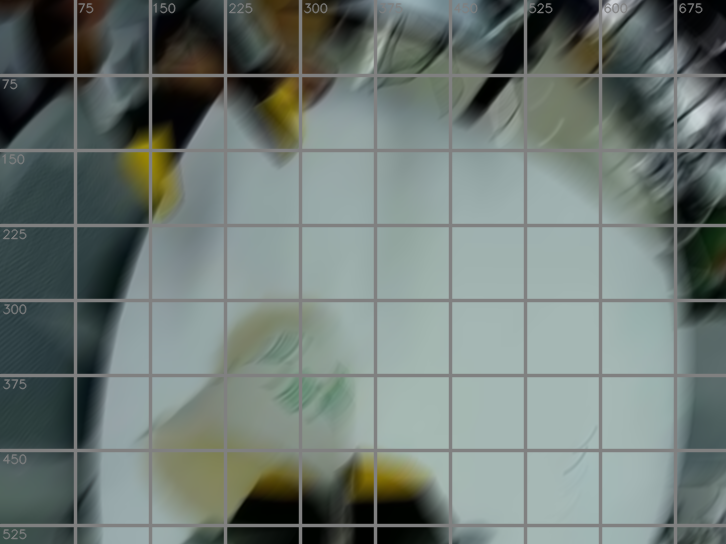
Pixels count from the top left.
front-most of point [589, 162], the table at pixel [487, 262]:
table at pixel [487, 262]
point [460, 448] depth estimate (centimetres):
28.6
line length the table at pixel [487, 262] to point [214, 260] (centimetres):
30.9
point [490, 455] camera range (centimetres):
29.2
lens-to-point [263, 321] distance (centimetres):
27.8
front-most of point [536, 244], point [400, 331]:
point [400, 331]
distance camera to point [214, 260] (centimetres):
28.3
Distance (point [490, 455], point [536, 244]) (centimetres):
28.9
